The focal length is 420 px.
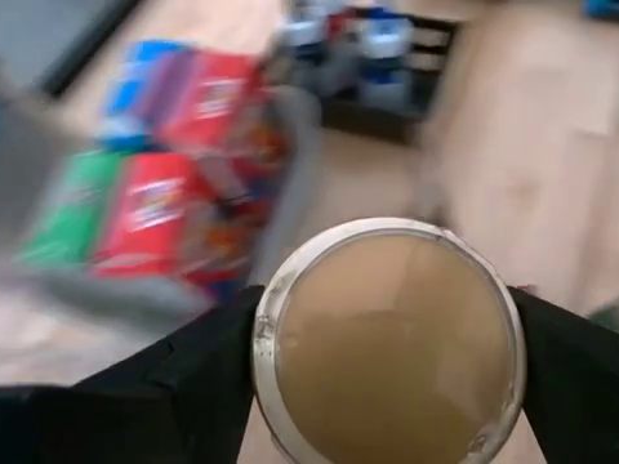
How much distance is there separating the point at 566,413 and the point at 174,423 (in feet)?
0.222

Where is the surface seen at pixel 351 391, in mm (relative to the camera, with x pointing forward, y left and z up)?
(86, -9, -33)

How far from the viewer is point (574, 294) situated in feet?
0.939

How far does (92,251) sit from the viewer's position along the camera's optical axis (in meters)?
0.223

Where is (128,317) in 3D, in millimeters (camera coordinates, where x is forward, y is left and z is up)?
(267, 111, -53)

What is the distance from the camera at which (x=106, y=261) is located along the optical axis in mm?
219

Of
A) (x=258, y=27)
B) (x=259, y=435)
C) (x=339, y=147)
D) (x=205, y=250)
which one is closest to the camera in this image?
(x=205, y=250)

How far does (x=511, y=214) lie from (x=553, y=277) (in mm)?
59

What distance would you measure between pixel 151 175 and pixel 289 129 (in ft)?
0.457

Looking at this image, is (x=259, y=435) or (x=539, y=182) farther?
(x=539, y=182)

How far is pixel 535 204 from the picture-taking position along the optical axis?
321 millimetres

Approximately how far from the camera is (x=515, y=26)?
404 millimetres

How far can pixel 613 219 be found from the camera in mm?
304

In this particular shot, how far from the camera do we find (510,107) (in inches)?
14.37

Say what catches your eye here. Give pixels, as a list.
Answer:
- tan-lidded glass spice jar (387, 340)

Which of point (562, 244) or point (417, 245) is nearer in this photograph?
point (417, 245)

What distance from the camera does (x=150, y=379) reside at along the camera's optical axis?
0.064 m

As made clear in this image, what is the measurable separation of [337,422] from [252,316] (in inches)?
1.11
